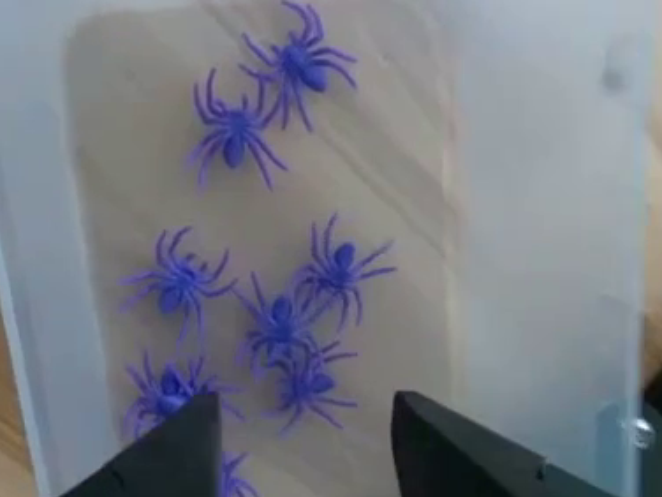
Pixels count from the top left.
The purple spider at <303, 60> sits 11 cm from the gripper's fingertips.
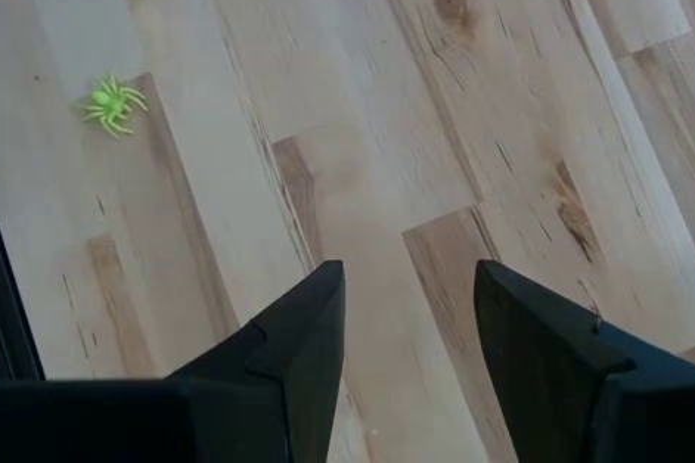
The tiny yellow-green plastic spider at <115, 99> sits 20 cm from the gripper's fingertips.
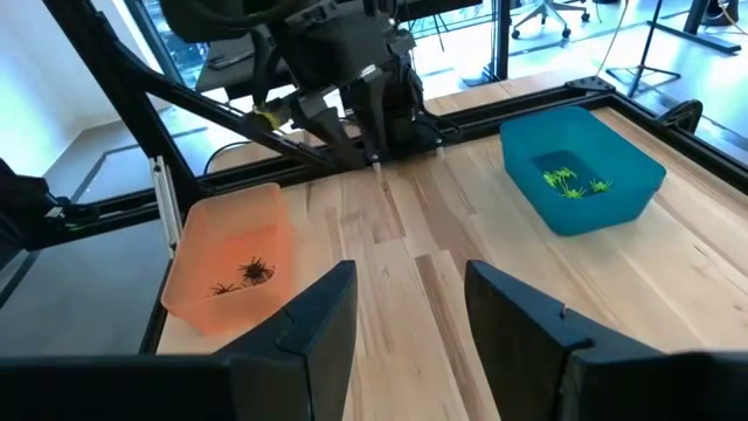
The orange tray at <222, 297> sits 34 cm from the gripper's fingertips.
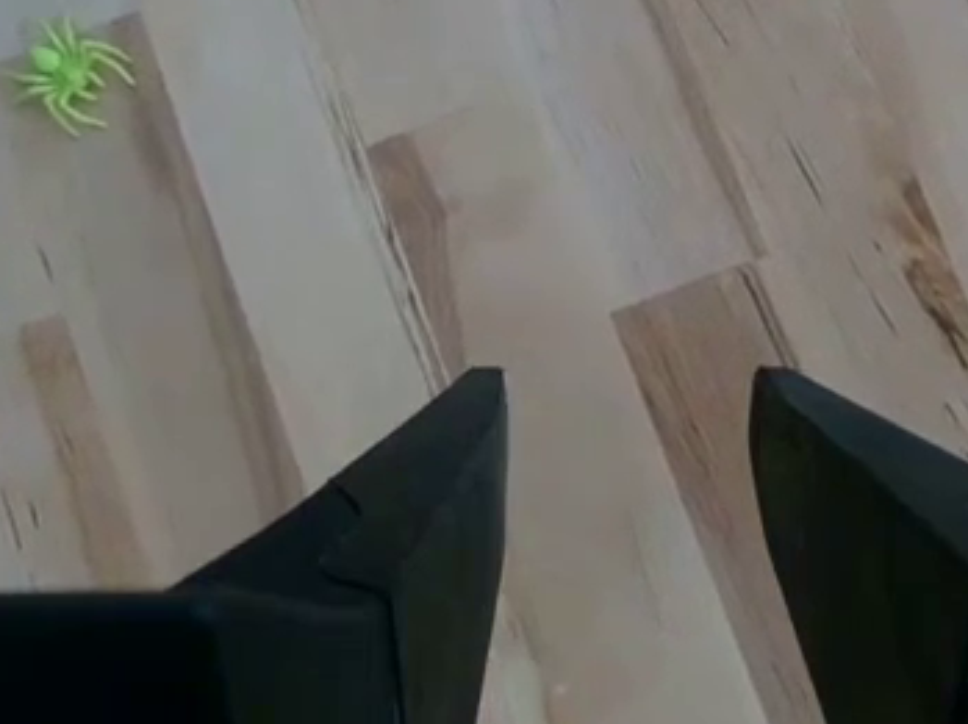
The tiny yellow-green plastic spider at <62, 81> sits 20 cm from the gripper's fingertips.
